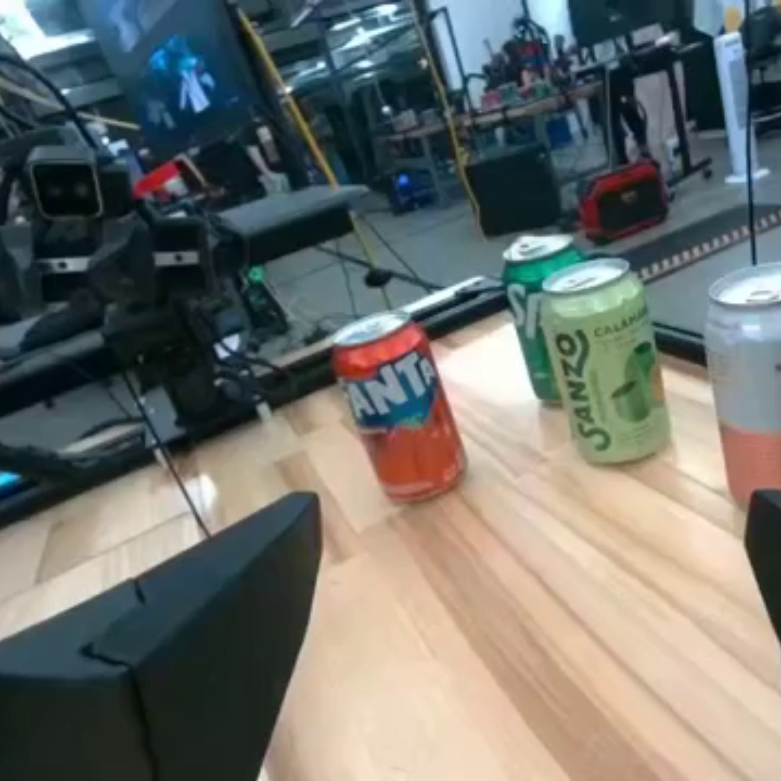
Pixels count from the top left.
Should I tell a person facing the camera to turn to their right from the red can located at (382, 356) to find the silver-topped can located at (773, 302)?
No.
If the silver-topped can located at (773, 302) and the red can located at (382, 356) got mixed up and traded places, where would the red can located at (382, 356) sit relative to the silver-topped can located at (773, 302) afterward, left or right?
Right.
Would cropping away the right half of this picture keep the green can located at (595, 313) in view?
No.
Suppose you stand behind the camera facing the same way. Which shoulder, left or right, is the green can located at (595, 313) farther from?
Left.
